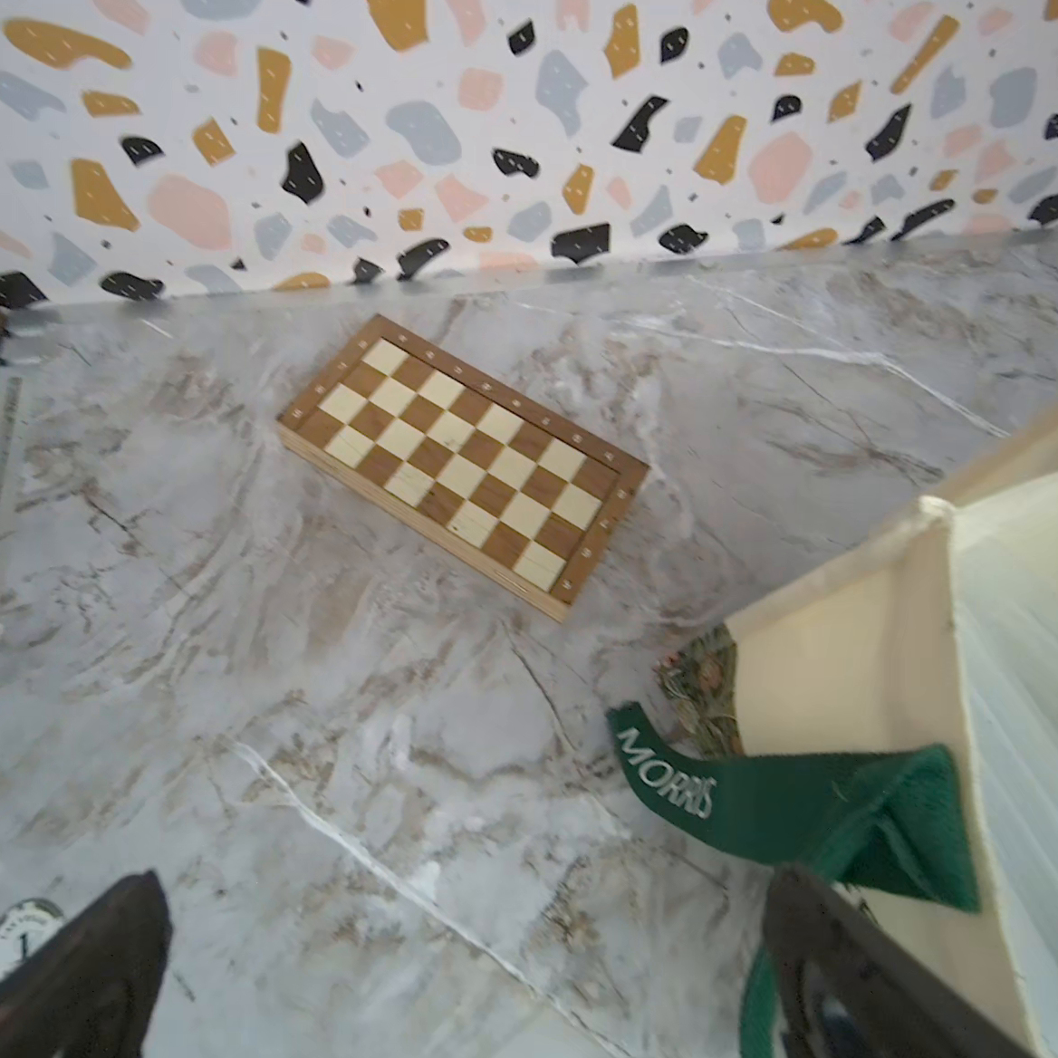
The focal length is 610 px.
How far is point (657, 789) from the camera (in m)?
0.332
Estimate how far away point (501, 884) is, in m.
0.336
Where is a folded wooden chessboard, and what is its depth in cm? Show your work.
Position in the image: (463, 461)
Edges: (323, 368), (605, 546)
Span in the image = √((605 - 323)² + (546 - 368)²) = 333 px
True span ≈ 23.3 cm
Distance = focal length × true span / span in the image = 610 × 23.3 / 333 = 42.7 cm
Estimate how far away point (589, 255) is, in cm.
56.6
